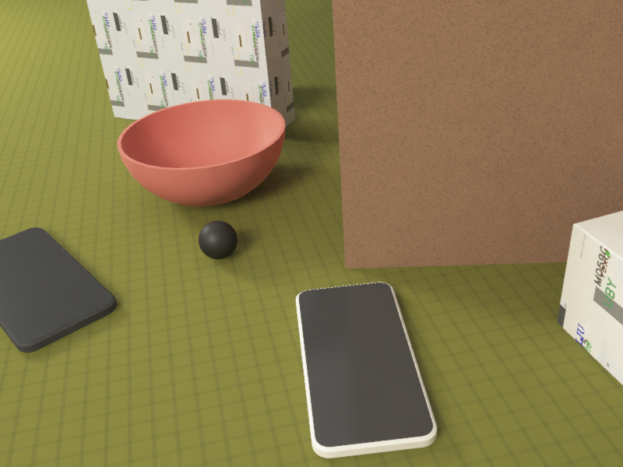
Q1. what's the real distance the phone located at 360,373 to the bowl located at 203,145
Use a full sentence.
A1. Going straight from the phone located at 360,373 to the bowl located at 203,145 covers 34.4 cm.

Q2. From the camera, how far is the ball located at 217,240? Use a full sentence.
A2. From the look of it, the ball located at 217,240 is 52.2 cm from the camera.

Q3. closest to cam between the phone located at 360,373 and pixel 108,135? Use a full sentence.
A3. Checking the phone located at 360,373 against pixel 108,135, the one with less depth is the phone located at 360,373.

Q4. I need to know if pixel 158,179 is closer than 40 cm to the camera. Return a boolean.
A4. False

